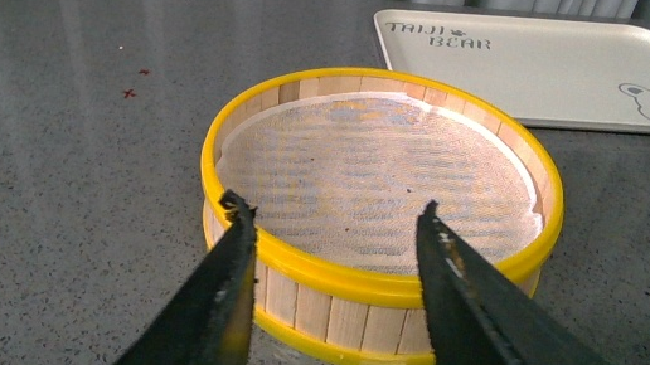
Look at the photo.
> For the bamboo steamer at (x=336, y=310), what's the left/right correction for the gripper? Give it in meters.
right by 0.016
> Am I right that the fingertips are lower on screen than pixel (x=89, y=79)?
yes
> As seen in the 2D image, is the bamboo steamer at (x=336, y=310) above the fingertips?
no
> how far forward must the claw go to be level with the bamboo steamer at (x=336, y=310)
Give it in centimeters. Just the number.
8.3
